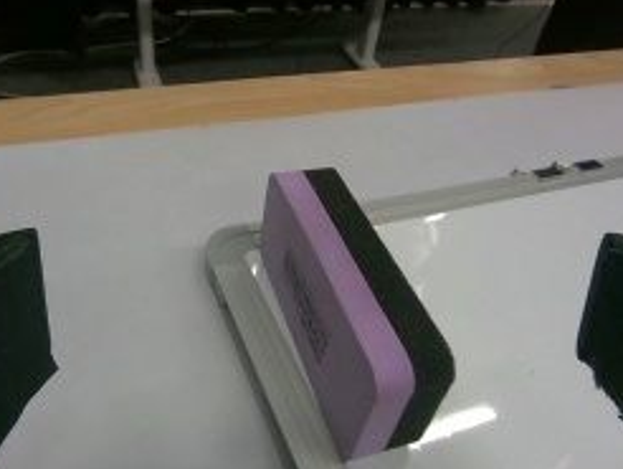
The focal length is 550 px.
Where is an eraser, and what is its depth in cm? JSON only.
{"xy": [378, 363], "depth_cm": 16.2}
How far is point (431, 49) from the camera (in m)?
2.20
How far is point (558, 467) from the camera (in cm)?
19.6
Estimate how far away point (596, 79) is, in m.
0.52
